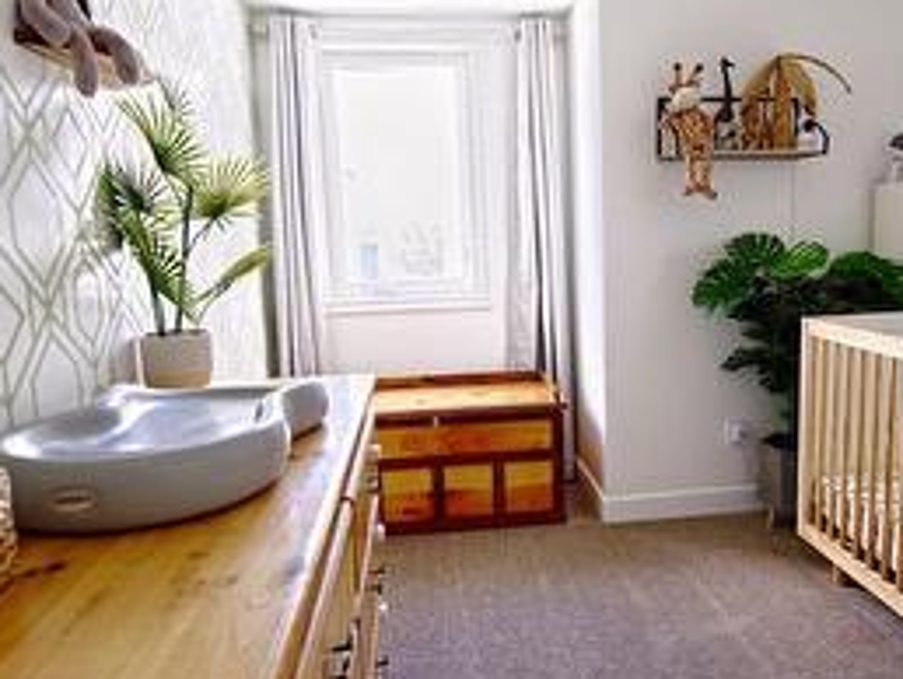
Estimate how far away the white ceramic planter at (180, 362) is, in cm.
151.8
